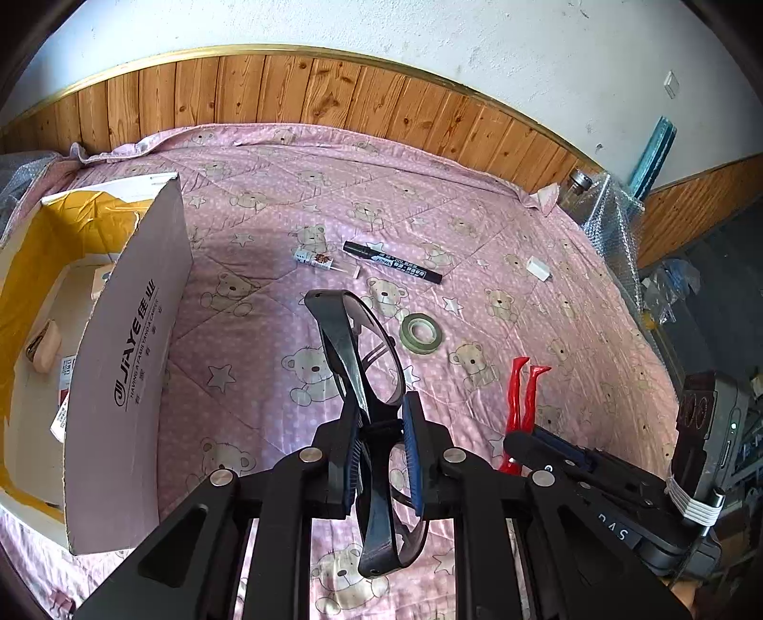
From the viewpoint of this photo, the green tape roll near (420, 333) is 12.6 in away.
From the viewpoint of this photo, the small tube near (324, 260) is 13.2 in away.
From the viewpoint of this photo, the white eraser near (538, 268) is 18.3 in away.
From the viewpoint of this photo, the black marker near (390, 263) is 14.3 in away.
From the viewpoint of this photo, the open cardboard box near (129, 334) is 5.8 in away.
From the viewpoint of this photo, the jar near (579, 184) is 22.8 in away.
